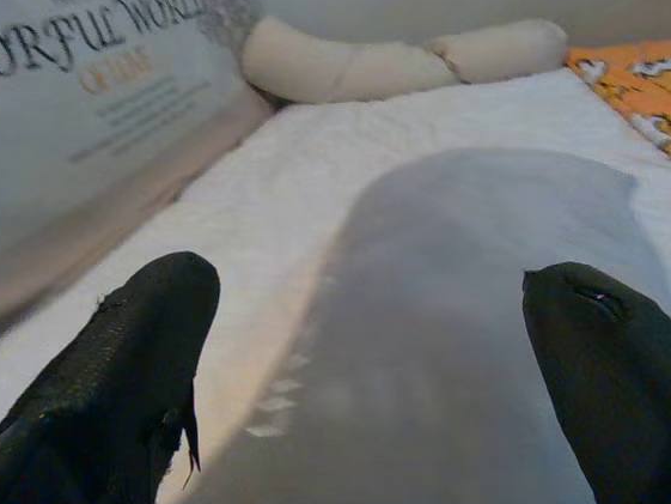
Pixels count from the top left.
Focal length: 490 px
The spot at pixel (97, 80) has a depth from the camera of 74.5 centimetres.
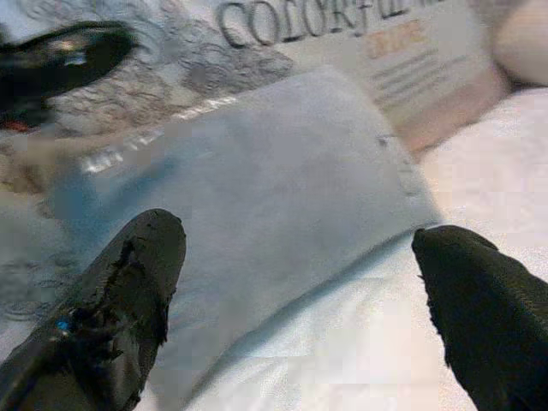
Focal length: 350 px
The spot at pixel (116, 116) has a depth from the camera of 35.4 centimetres.
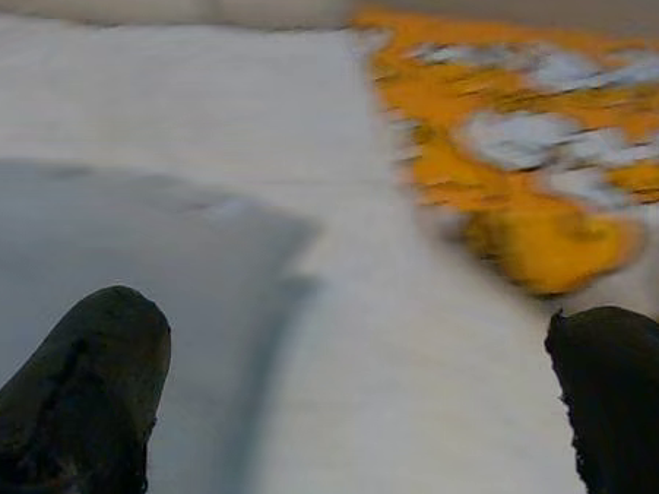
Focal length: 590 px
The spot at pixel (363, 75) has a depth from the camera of 83.4 centimetres.
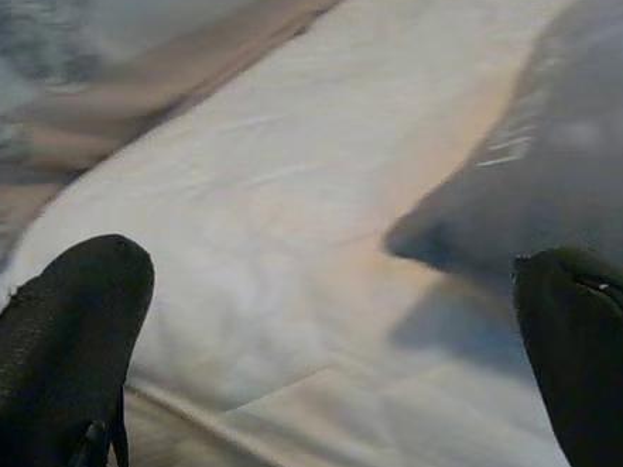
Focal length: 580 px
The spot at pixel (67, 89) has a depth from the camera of 58.7 centimetres.
